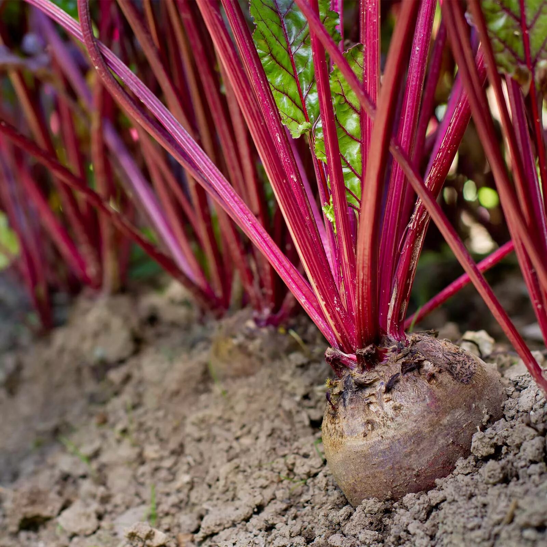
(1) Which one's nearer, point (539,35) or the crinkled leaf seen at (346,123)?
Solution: point (539,35)
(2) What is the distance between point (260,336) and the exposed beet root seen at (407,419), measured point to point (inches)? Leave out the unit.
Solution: 5.5
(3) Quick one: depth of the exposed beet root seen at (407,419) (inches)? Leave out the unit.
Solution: 13.2
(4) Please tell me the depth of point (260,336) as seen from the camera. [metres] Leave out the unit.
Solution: 0.455
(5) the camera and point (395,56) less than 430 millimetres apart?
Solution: Yes
